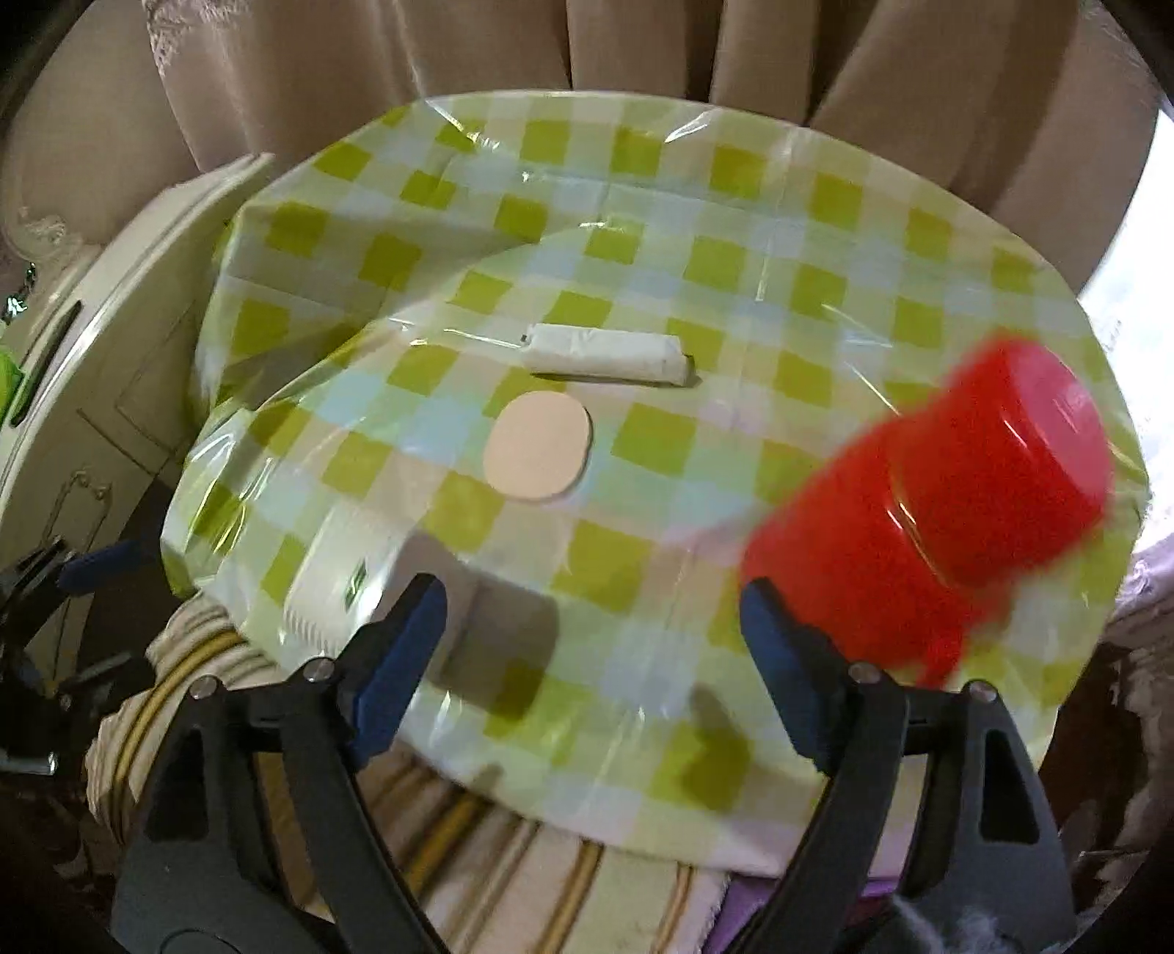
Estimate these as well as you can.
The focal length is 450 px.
**Question:** Whats the length of the white rolled cloth
Report lengths in m.
**Answer:** 0.141 meters

**Question:** Is the white rolled cloth's width bigger than 0.022 meters?
**Answer:** yes

**Question:** How far are the white rolled cloth at pixel [606, 357] and the bench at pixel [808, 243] from each other, in m?
**Answer:** 0.257 meters

**Question:** which is nearer, the flask or the bench
**Answer:** the flask

